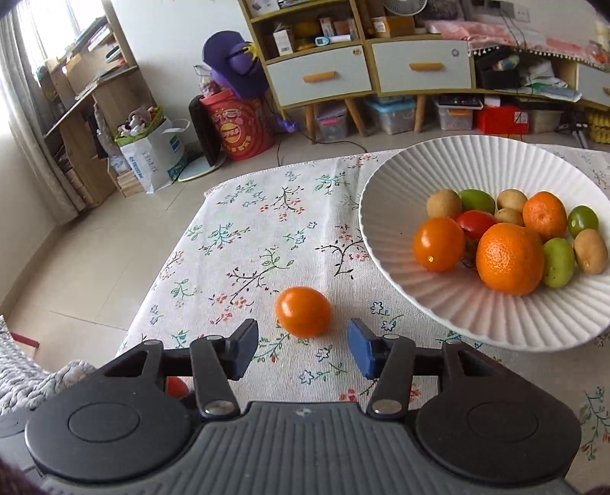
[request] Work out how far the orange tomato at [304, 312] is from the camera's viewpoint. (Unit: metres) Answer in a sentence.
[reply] The estimated depth of the orange tomato at [304, 312] from the camera is 0.15 m.
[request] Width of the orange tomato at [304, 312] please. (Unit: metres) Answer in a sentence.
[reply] The span of the orange tomato at [304, 312] from edge to edge is 0.03 m.
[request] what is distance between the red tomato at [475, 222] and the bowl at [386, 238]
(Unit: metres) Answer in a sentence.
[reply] The red tomato at [475, 222] and the bowl at [386, 238] are 0.06 m apart.
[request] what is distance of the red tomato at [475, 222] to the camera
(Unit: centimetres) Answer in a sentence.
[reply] The estimated depth of the red tomato at [475, 222] from the camera is 16 cm.
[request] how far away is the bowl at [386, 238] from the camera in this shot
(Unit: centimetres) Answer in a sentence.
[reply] The estimated depth of the bowl at [386, 238] from the camera is 17 cm.
